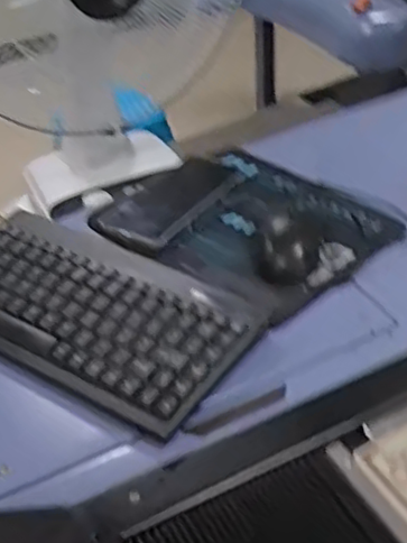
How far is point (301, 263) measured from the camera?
648mm

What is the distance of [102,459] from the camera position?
0.51 m

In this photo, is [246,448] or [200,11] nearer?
[246,448]

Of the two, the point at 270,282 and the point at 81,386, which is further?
the point at 270,282

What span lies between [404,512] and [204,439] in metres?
0.14

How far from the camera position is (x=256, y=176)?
0.79 metres

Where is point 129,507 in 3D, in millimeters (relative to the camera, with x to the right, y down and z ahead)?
(-49, 156, 472)

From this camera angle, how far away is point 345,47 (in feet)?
6.64

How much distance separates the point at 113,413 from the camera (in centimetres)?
51.6

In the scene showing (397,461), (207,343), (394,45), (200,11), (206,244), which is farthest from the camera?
(394,45)

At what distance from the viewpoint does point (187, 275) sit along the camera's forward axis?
2.069 feet

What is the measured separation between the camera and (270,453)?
50.1cm

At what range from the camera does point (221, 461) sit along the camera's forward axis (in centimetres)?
49.8

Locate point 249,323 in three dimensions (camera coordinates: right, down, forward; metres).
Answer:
(0.037, 0.042, 0.575)

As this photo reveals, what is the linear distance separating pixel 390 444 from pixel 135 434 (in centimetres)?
18.0

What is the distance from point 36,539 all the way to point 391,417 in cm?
33.4

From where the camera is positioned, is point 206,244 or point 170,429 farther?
point 206,244

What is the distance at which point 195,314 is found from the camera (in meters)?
0.57

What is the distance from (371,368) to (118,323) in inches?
7.97

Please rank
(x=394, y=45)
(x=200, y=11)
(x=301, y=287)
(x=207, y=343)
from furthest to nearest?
(x=394, y=45) > (x=200, y=11) > (x=301, y=287) > (x=207, y=343)

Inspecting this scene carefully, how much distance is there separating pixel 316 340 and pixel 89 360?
0.592 ft

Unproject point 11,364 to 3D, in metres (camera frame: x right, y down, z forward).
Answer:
(-0.147, 0.071, 0.555)
